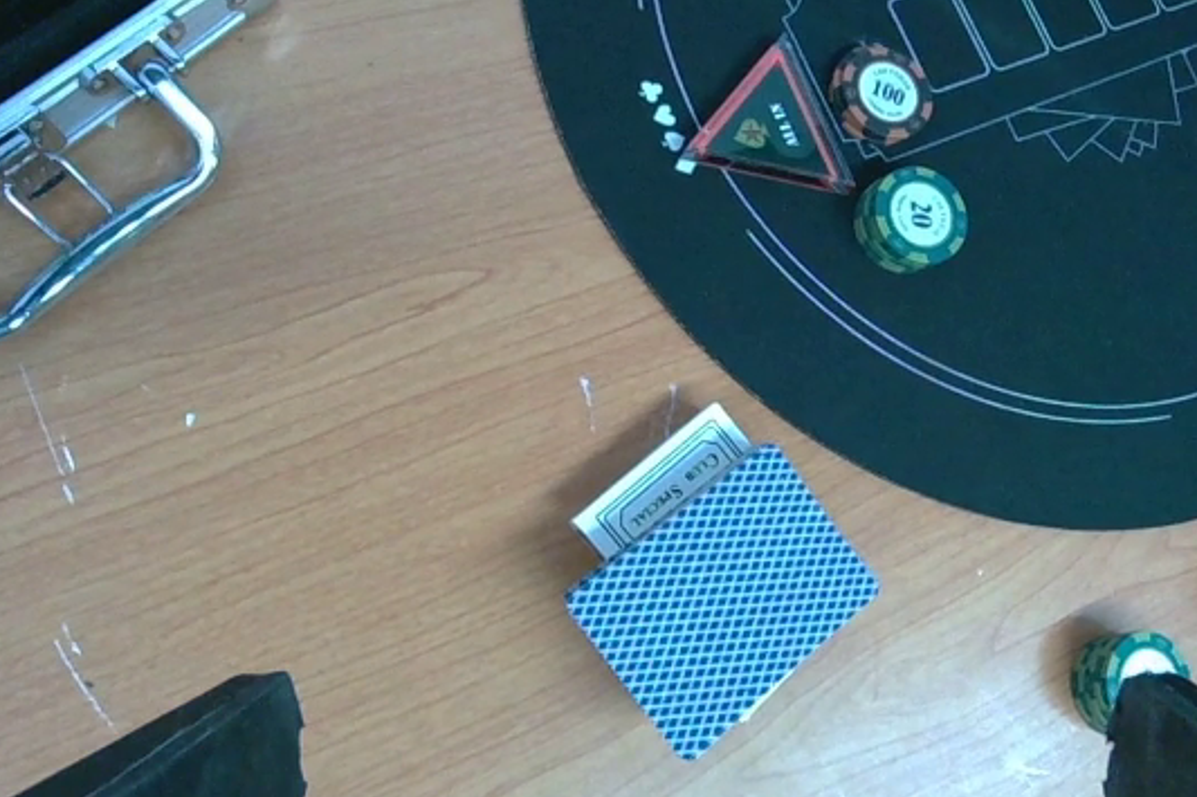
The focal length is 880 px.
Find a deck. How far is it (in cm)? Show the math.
Position in the image: (724, 602)
Edges: (623, 682), (831, 522)
Apparent size = √((831 − 623)² + (682 − 522)²) = 262 px
Physical size ≈ 8.4 cm
Distance = focal length × physical size / apparent size = 880 × 8.4 / 262 = 28.2 cm
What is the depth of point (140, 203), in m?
0.280
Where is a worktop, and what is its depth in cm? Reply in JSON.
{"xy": [394, 322], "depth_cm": 30.4}
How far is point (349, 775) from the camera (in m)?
0.276
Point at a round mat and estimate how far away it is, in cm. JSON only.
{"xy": [1112, 342], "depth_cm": 37.8}
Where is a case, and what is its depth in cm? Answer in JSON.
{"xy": [156, 37], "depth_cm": 27.3}
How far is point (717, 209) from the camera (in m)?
0.341
